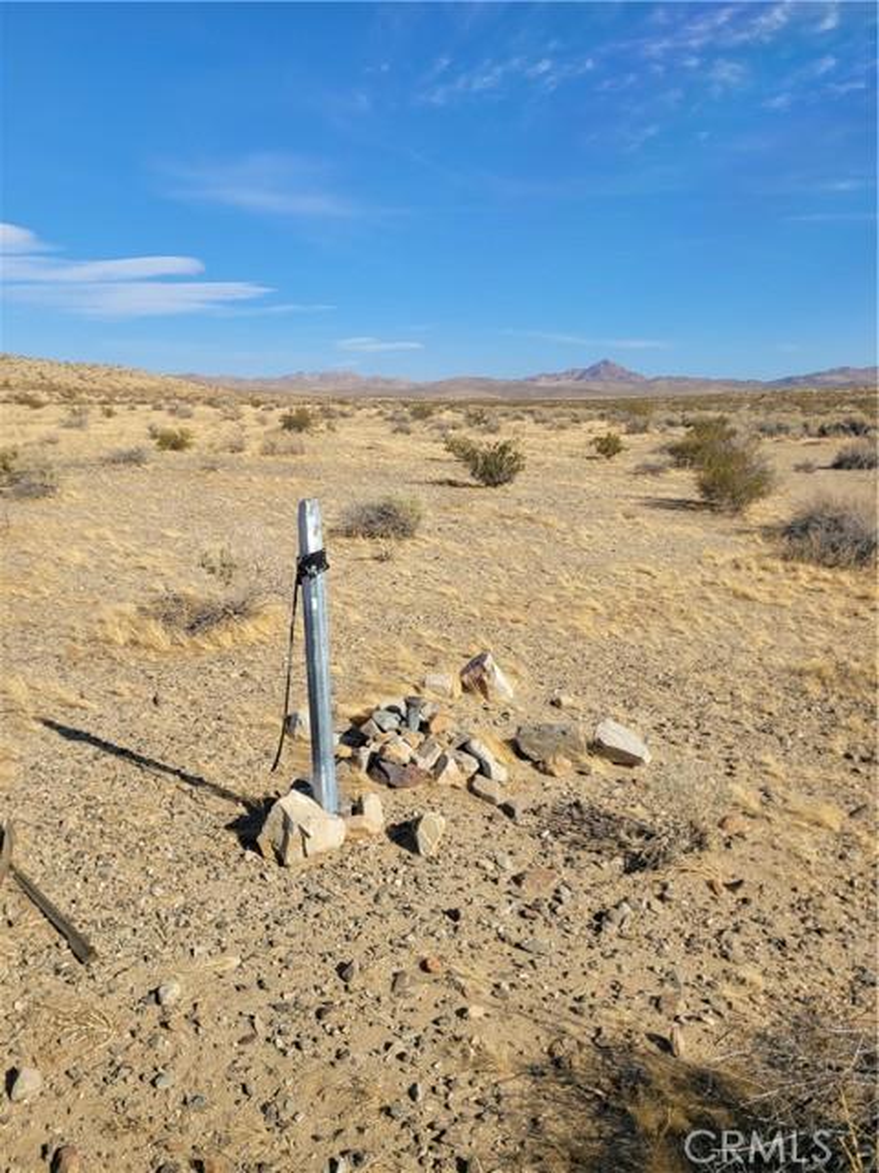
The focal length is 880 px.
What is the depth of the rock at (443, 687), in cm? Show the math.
Opposite edges: (421, 682), (460, 687)
Physical size ~ 21.0 cm
Apparent size = sqrt((460 - 421)**2 + (687 - 682)**2) = 39 px
Depth = focal length * physical size / apparent size = 880 * 21.0 / 39 = 473.8 cm
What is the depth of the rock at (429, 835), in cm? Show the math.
Opposite edges: (433, 811), (423, 858)
Physical size ~ 16.7 cm
Apparent size = sqrt((433 - 423)**2 + (858 - 811)**2) = 48 px
Depth = focal length * physical size / apparent size = 880 * 16.7 / 48 = 306.2 cm
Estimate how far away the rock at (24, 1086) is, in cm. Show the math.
Opposite edges: (25, 1066), (25, 1102)
Physical size ~ 8.6 cm
Apparent size = 1102 - 1066 = 36 px
Depth = focal length * physical size / apparent size = 880 * 8.6 / 36 = 210.2 cm
